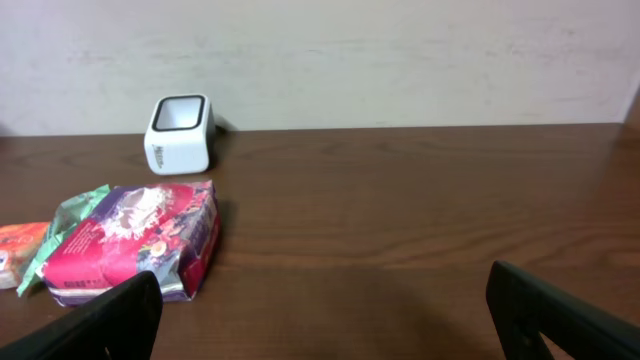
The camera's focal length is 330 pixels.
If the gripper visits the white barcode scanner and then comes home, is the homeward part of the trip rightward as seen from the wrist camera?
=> Yes.
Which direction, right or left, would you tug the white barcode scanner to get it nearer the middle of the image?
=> Right.
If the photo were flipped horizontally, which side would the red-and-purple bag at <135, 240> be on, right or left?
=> Right.
